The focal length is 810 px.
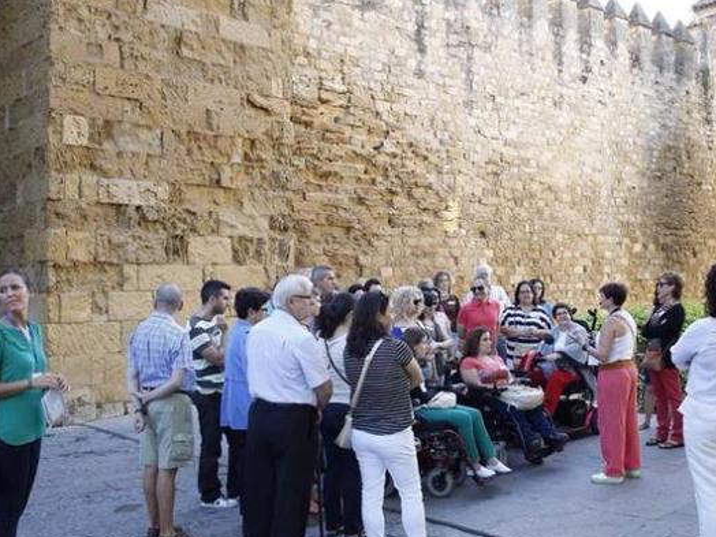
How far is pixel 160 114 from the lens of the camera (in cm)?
790

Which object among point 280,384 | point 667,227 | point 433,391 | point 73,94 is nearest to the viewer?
point 280,384

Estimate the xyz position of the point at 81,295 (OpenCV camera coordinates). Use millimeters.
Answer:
(-2424, 242, 7465)

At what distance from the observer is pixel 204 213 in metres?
8.15

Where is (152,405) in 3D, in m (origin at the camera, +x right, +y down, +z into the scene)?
(-1.11, 0.75, 4.57)

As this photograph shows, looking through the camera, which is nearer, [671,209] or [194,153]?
[194,153]

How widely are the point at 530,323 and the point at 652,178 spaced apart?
1453 centimetres

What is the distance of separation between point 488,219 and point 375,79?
3.83 meters

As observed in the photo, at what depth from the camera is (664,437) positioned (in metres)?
6.70

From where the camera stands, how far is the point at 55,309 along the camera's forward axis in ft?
24.0

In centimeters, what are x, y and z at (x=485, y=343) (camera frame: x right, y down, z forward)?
(96, 56, 601)

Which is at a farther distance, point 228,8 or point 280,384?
point 228,8

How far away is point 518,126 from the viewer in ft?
55.1

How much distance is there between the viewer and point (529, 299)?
24.6 ft

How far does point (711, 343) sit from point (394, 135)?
1119cm

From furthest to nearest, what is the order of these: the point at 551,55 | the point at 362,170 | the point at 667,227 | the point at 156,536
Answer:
the point at 667,227 → the point at 551,55 → the point at 362,170 → the point at 156,536

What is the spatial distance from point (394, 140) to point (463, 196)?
208cm

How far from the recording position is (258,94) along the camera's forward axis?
8534 mm

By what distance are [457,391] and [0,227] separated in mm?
5060

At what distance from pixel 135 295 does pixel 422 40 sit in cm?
896

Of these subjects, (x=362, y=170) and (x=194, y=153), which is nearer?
(x=194, y=153)

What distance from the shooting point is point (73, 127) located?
7447 millimetres

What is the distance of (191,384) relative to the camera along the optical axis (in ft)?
15.5
